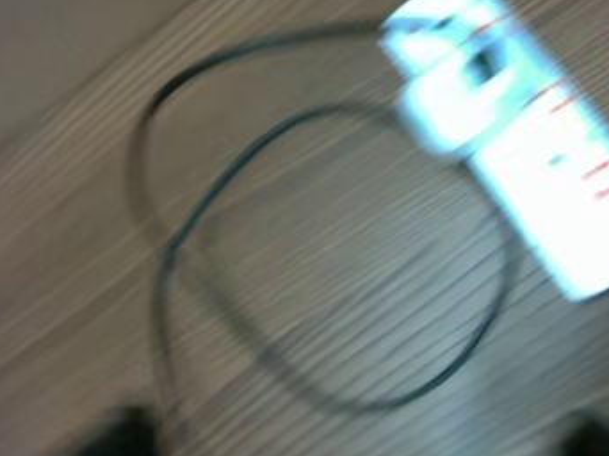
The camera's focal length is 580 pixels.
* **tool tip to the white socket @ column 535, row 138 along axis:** 0.238m
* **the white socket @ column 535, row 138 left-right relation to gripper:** Right
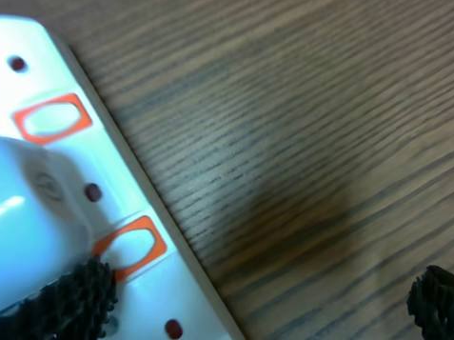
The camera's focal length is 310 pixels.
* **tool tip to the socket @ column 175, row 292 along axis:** 0.006m
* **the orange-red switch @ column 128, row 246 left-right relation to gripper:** Left
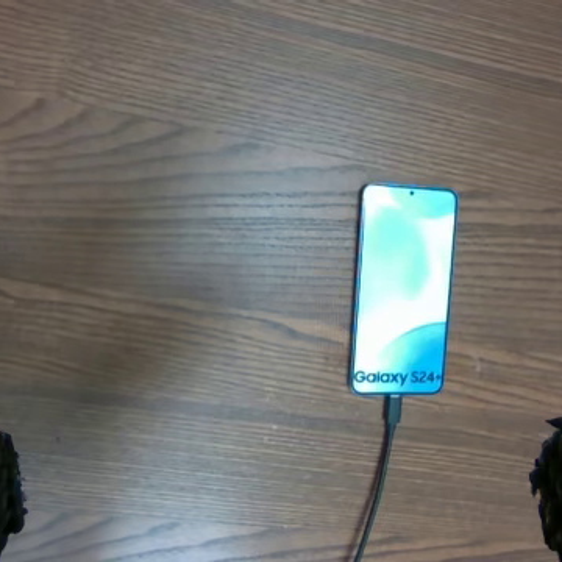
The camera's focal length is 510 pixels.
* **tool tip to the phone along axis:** 0.268m
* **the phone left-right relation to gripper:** Right
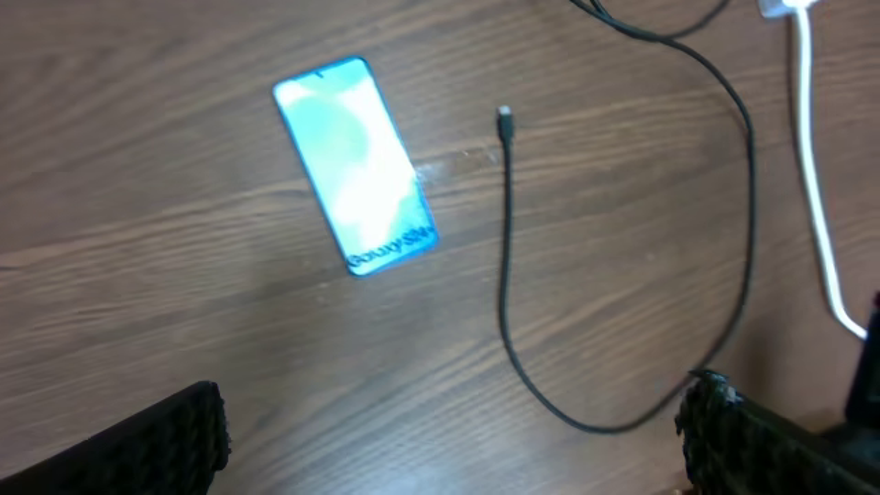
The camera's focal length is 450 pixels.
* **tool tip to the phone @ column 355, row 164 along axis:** 0.264m
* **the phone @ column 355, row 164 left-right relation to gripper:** Left
